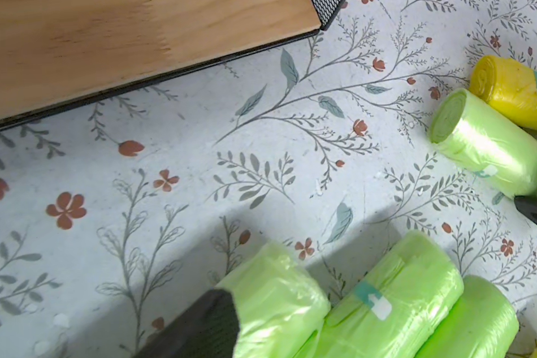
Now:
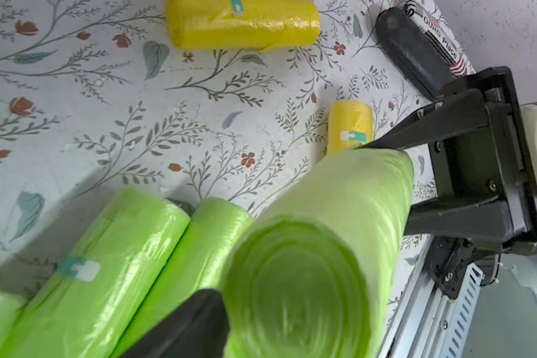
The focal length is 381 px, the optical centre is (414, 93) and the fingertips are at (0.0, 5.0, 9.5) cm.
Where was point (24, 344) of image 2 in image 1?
out of view
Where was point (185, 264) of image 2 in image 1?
[449, 344]
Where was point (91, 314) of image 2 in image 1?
[375, 357]
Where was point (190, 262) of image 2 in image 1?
[454, 344]
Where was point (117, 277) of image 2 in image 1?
[401, 328]
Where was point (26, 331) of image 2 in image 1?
[327, 345]
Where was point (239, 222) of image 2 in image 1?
[506, 320]
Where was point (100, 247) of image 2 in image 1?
[394, 288]
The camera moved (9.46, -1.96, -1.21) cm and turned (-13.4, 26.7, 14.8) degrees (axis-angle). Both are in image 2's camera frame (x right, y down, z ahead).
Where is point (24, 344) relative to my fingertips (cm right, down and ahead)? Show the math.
In image 1: out of view, so can't triangulate
Estimated depth ≈ 20.1 cm
Right of the camera ≈ -20.7 cm
Down from the camera ≈ 12.5 cm
From the fingertips = (right, down, depth) − fingertips = (-20.7, 12.5, 20.1) − (0.0, 5.0, 9.5) = (-20.7, 7.5, 10.6) cm
If I closed now, would that point be between the fingertips? no
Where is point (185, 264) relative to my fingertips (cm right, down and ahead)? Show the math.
In image 1: (449, 344)
Lens distortion: small
With the camera's turn undone = (449, 344) rotated by (13.4, -26.7, -14.8) degrees = (322, 243)
Parallax in x = 322 − 185 = 137 px
Pixels from centre = 322 − 414 = -92 px
Depth = (focal length × move right − pixels from centre × move ahead) / parallax = (381 × 9.46 − (-92) × (-1.21)) / 137 = (3604.26 − 111.32) / 137 = 3492.94 / 137 = 25.5 cm
Right of the camera ≈ -15.3 cm
Down from the camera ≈ 10.7 cm
From the fingertips = (right, down, depth) − fingertips = (-15.3, 10.7, 25.5) − (0.0, 5.0, 9.5) = (-15.3, 5.7, 16.0) cm
If I closed now, would that point be between the fingertips? no
